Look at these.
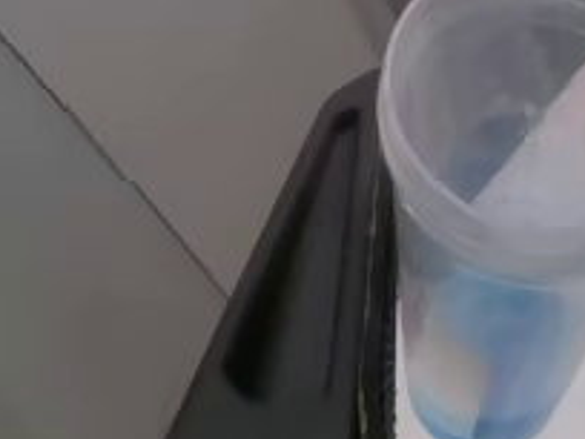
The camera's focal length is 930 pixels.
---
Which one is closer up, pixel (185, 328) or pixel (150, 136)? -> pixel (150, 136)
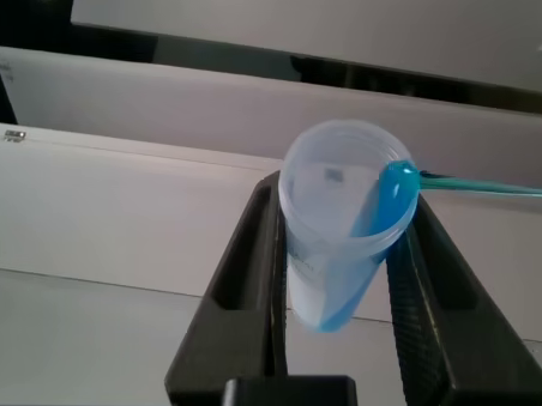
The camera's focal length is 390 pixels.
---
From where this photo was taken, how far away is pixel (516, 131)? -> 94.7 centimeters
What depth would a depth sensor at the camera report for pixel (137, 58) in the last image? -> 148.9 centimeters
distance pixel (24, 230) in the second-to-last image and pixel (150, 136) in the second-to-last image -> 19.0 centimeters
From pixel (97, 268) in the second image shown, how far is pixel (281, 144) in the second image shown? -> 61.4 centimeters
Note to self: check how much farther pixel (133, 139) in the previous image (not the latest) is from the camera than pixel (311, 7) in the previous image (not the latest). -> 20.9 centimeters
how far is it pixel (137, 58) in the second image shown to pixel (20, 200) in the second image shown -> 74.7 centimeters
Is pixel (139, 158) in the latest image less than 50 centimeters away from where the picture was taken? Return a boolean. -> false
